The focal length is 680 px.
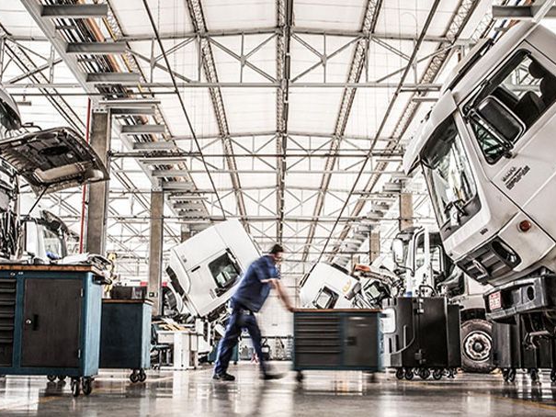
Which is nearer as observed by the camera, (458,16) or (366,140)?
(458,16)

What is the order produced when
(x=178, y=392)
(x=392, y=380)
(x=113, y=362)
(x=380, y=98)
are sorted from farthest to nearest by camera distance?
1. (x=380, y=98)
2. (x=392, y=380)
3. (x=113, y=362)
4. (x=178, y=392)

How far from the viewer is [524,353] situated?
789 cm

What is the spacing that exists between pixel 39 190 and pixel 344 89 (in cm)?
930

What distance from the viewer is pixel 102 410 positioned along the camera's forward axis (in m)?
4.40

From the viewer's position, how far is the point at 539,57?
5544 mm

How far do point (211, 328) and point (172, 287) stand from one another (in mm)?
3225

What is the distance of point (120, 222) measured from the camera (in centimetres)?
2573

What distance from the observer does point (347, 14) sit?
1252 cm

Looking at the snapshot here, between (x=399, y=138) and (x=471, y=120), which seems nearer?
(x=471, y=120)

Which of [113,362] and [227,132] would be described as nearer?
[113,362]

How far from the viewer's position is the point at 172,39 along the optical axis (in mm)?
13124

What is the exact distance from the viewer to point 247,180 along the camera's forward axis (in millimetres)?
22702

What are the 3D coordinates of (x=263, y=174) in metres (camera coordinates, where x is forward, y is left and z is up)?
(21.86, 0.47, 1.08)

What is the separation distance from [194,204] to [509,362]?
54.6ft

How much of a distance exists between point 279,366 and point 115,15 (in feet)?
30.4

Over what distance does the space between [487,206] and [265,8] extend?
818 centimetres

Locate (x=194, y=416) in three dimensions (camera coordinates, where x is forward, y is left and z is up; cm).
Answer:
(404, 50, -124)

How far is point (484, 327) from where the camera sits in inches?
430

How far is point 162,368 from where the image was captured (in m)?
14.6

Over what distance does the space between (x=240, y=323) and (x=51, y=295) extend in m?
2.90

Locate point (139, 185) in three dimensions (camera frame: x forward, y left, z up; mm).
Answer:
(22981, 4708, 795)

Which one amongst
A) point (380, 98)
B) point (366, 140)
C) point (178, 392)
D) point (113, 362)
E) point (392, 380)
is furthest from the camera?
point (366, 140)
